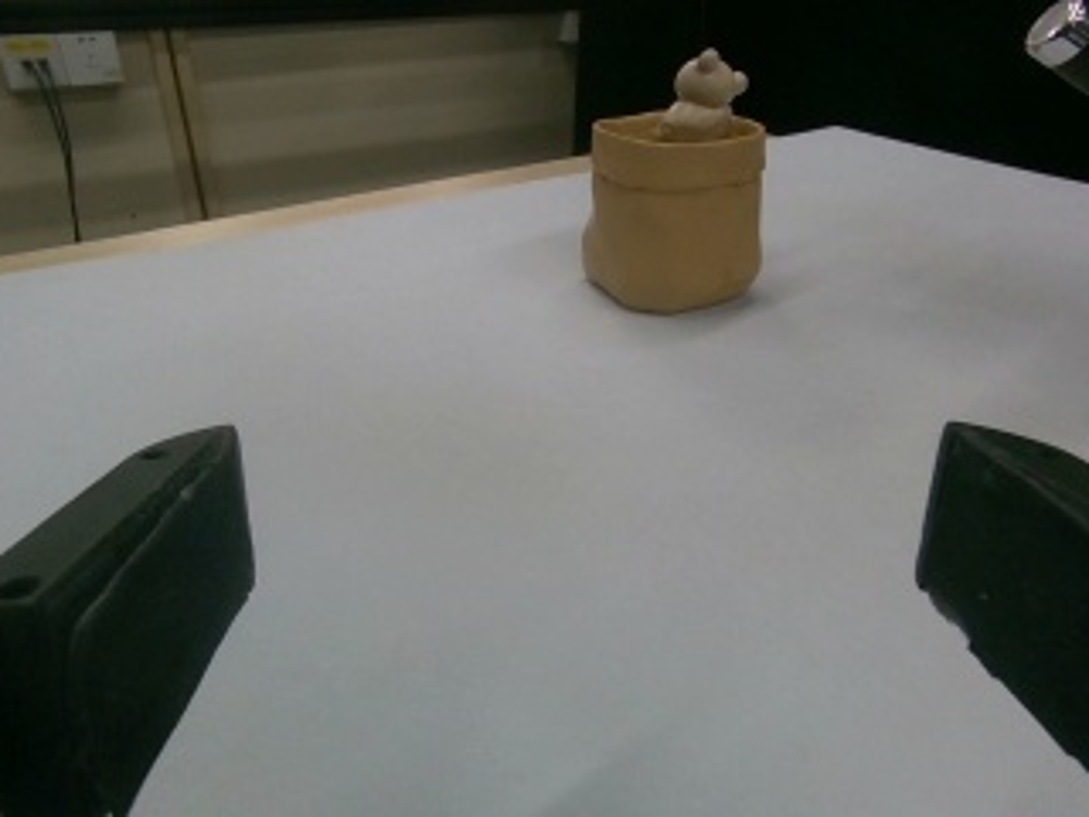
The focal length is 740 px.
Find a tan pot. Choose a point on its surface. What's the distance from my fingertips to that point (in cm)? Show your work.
Where the fingertips would meet: at (571, 458), depth ≈ 11.4 cm
Tan pot: at (668, 236), depth ≈ 32.2 cm
Forward = object depth - fingertip depth = 32.2 - 11.4 = 20.8 cm
Right of the fingertips ≈ 6.0 cm
Down from the fingertips ≈ -8.3 cm
Straight-line distance = √(forward² + right² + down²) = √(20.8² + 6.0² + (-8.3)²) = 23.2 cm
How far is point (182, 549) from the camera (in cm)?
7.7
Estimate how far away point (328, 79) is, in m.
1.48
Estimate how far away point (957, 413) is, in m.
0.28
